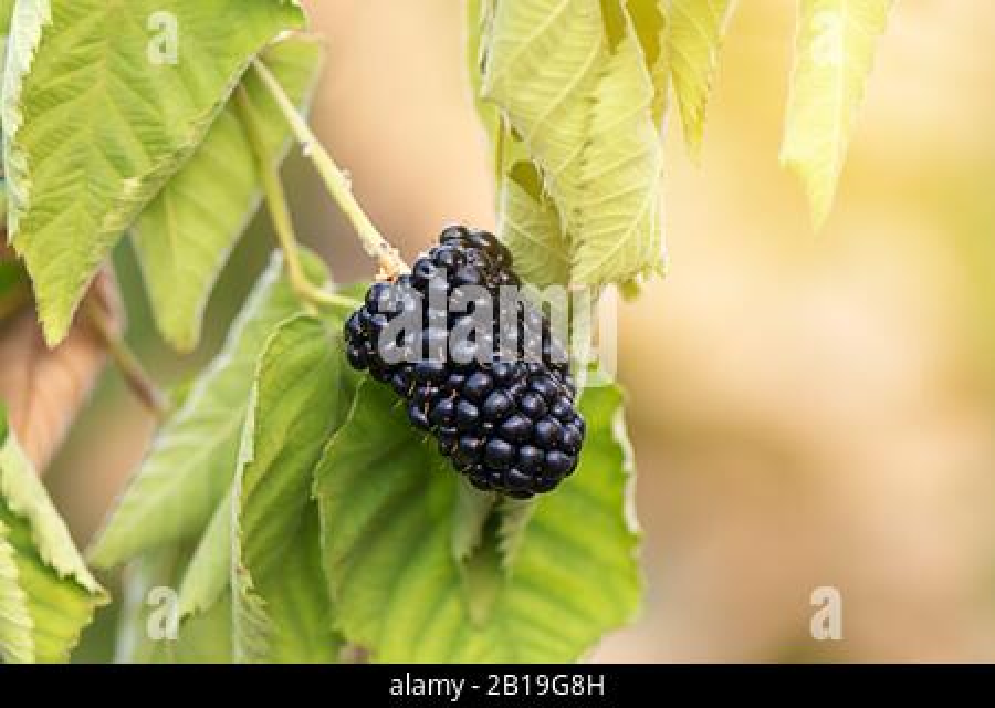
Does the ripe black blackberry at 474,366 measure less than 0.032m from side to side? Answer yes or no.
Yes.
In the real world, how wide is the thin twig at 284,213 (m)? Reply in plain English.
The thin twig at 284,213: about 0.002m.
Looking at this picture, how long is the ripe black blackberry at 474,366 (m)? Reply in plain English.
0.026m end to end.
